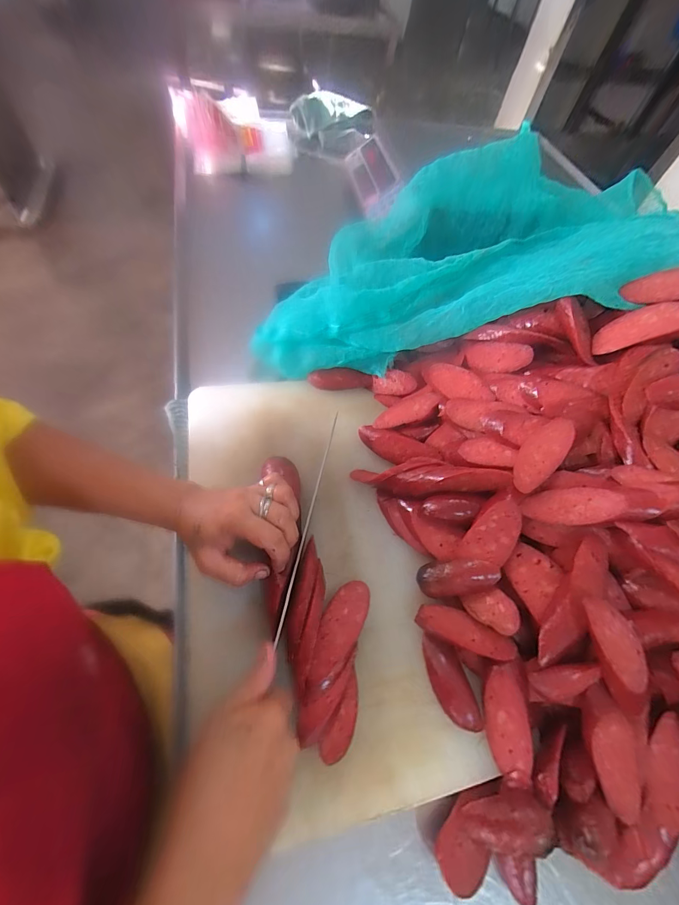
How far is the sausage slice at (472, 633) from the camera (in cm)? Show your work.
Edge pixels: (418, 609), (515, 658)
True span ≈ 10.1 cm
Span in the image = √((515 − 418)² + (658 − 609)²) = 109 px
Focal length ≈ 360 px
Distance from the camera = focal length × true span ÷ span in the image = 360 × 10.1 ÷ 109 = 33.4 cm
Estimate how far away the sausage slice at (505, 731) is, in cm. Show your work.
Edge pixels: (499, 663), (516, 786)
True span ≈ 10.6 cm
Span in the image = √((516 − 499)² + (786 − 663)²) = 124 px
Distance from the camera = focal length × true span ÷ span in the image = 360 × 10.6 ÷ 124 = 30.8 cm
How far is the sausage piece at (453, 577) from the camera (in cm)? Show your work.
Edge pixels: (417, 582), (501, 574)
True span ≈ 8.3 cm
Span in the image = √((501 − 417)² + (582 − 574)²) = 84 px
Distance from the camera = focal length × true span ÷ span in the image = 360 × 8.3 ÷ 84 = 35.6 cm
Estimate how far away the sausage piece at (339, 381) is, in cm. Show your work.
Edge pixels: (307, 379), (372, 379)
True span ≈ 8.6 cm
Span in the image = 372 − 307 = 65 px
Distance from the camera = focal length × true span ÷ span in the image = 360 × 8.6 ÷ 65 = 47.6 cm
